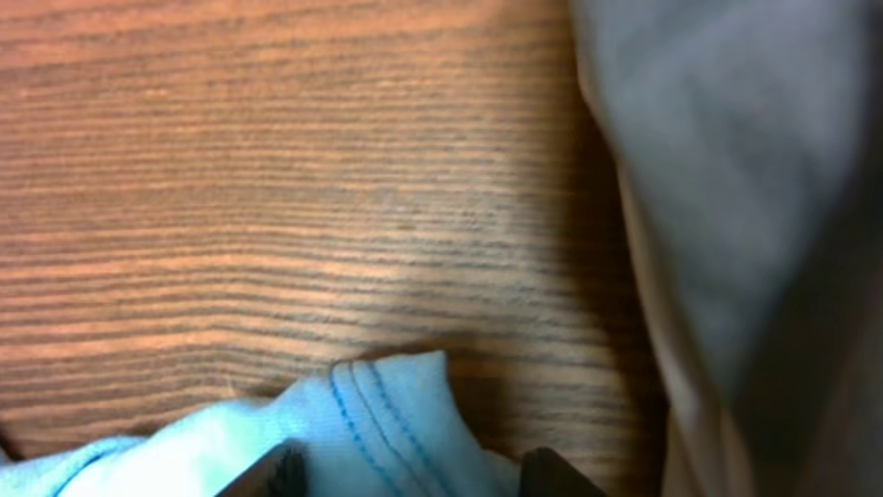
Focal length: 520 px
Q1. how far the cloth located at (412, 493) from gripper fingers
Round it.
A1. Looks like 1 cm.

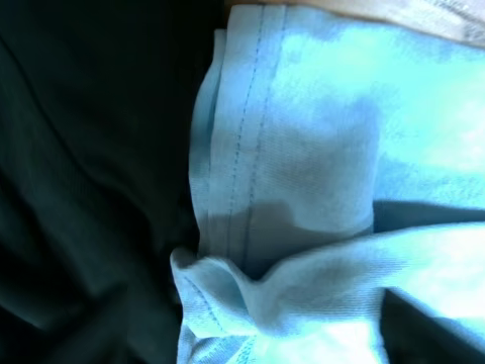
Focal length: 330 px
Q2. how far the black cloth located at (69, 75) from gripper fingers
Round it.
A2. Looks like 9 cm.

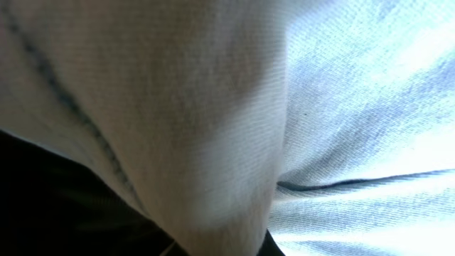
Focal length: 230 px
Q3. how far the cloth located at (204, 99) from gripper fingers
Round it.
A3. Looks like 5 cm.

